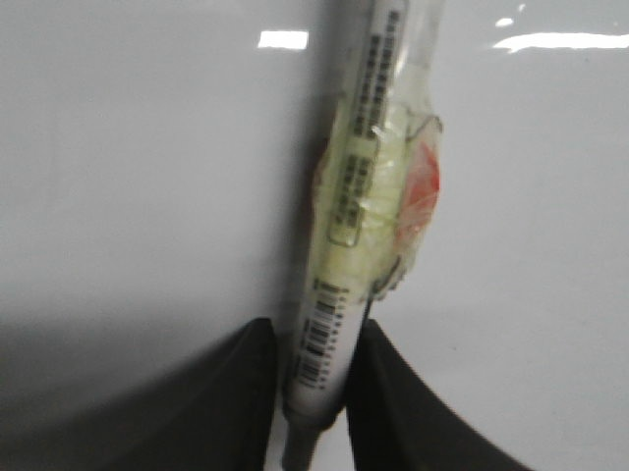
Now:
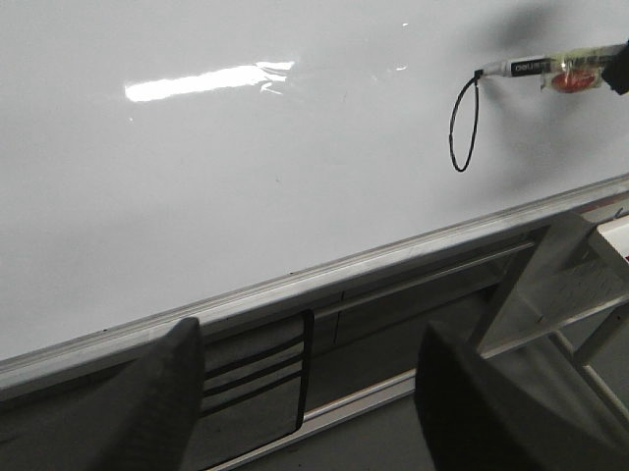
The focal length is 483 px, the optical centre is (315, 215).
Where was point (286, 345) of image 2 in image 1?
out of view
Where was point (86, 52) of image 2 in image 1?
[55, 185]
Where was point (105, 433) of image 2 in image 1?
on the gripper
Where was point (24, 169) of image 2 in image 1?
out of view
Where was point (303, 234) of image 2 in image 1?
out of view
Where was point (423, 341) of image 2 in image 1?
on the gripper
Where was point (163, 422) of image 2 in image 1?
on the gripper
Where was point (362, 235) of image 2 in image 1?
out of view
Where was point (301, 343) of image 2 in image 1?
out of view
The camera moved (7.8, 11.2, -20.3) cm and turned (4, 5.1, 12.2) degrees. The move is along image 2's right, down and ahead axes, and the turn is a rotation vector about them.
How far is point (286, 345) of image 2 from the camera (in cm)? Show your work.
In image 1: out of view, so can't triangulate
Estimated depth ~ 49.9 cm
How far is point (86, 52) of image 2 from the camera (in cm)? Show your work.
In image 1: (55, 185)
Lens distortion: small
Corrected for the turn = (55, 185) rotated by (-4, -5.1, -12.2) degrees = (-1, 281)
Disparity in y = 281 - 52 = 229 px
Pixels from centre = 281 - 215 = 66 px
Depth = (focal length * move down - pixels from centre * move ahead) / disparity = (483 * 11.2 - 66 * (-20.3)) / 229 = (5409.6 - (-1339.8)) / 229 = 6749.4 / 229 = 29.5 cm
